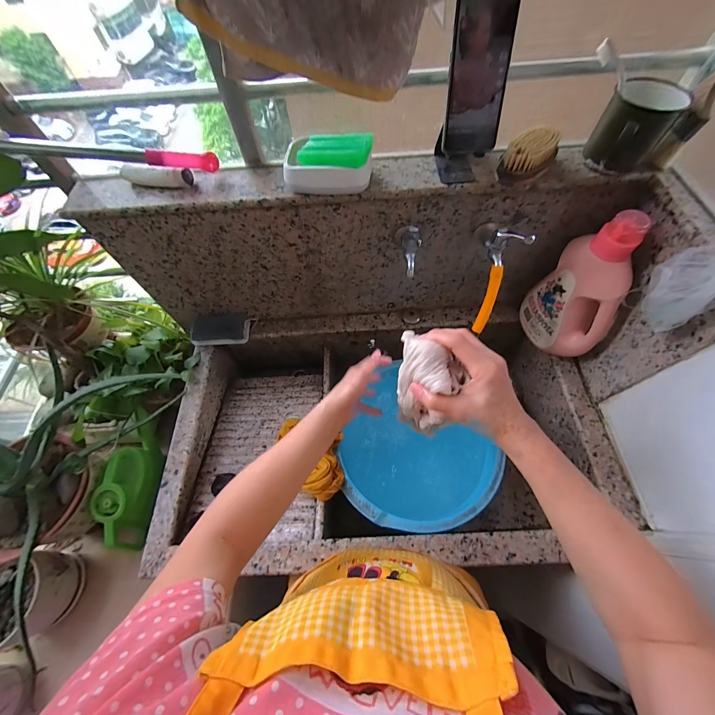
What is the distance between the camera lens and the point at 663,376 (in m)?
0.502

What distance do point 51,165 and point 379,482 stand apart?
2.705 ft

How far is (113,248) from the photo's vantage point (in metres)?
0.559

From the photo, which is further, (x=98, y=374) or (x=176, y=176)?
(x=98, y=374)

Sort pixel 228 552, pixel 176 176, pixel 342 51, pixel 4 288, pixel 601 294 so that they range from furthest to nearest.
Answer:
pixel 4 288
pixel 601 294
pixel 176 176
pixel 342 51
pixel 228 552

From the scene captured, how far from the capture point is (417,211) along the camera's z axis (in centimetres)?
52.9

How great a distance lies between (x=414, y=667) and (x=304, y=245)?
0.582 metres

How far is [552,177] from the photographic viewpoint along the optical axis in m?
0.491

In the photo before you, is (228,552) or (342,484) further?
(342,484)

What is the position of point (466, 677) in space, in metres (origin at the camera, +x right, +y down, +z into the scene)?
(0.065, 0.191, 0.181)

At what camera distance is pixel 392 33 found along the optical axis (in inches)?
13.57

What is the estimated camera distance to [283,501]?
0.369 metres

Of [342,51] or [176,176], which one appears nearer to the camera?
[342,51]

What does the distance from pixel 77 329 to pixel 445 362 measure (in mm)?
898

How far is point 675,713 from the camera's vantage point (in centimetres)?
19.6

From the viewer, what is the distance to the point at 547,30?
2.031 feet

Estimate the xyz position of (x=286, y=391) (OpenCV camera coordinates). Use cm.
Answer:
(-19.0, 9.1, 81.4)

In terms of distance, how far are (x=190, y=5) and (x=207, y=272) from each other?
1.280 ft

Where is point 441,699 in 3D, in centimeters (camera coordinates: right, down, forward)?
(4.8, 19.6, 17.4)

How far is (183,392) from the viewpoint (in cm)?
69.6

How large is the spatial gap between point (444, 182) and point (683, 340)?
437mm

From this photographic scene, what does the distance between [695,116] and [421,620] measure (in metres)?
0.728

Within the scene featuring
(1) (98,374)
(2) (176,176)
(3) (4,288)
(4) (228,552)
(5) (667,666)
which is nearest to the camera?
(5) (667,666)
